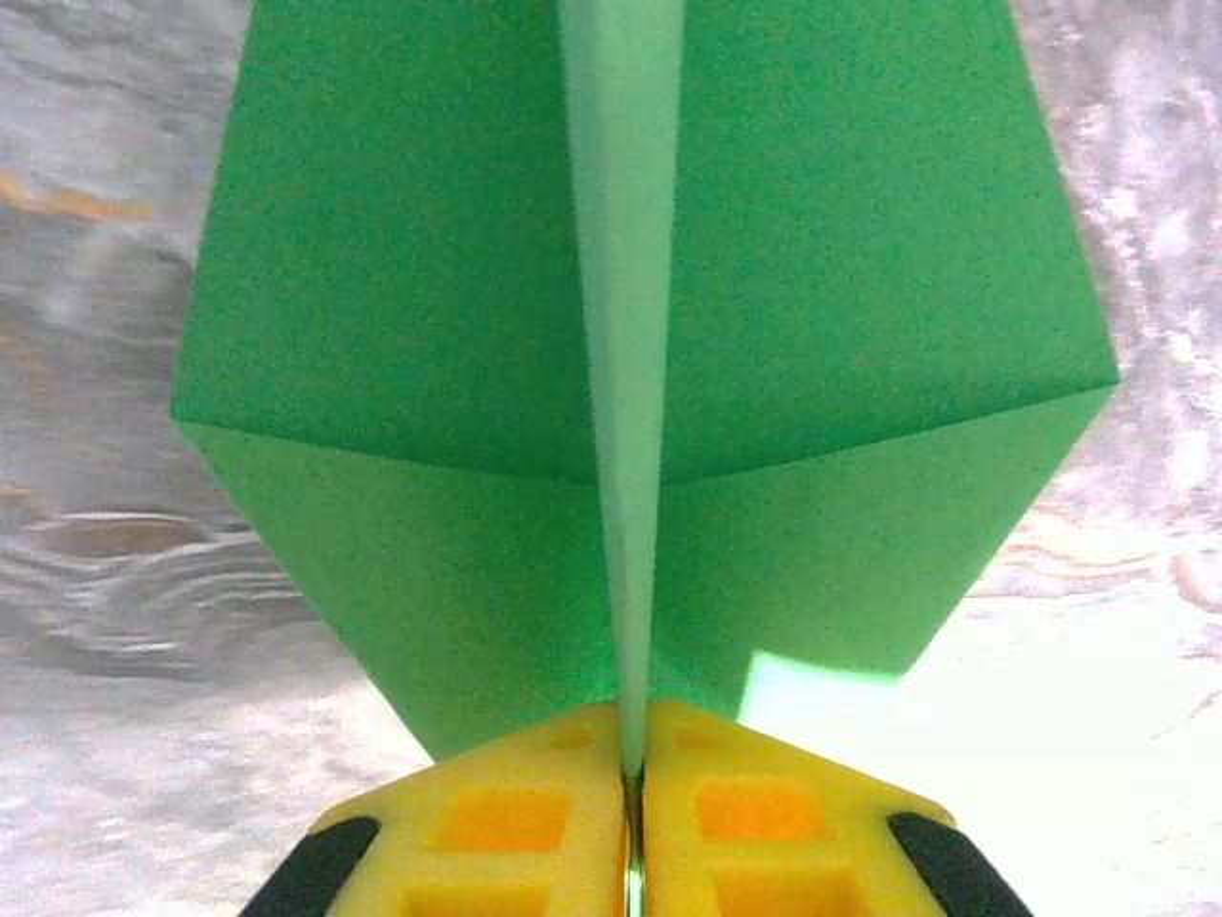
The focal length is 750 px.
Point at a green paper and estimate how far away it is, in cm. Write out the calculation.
Pixel: (531, 467)
Endpoints: (176, 378), (1116, 378)
Size in the image = 1116 − 176 = 940 px
Actual size ≈ 9.8 cm
Distance = focal length × actual size ÷ size in the image = 750 × 9.8 ÷ 940 = 7.8 cm
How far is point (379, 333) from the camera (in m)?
0.074
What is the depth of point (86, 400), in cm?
8.0
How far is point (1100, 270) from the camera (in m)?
0.123
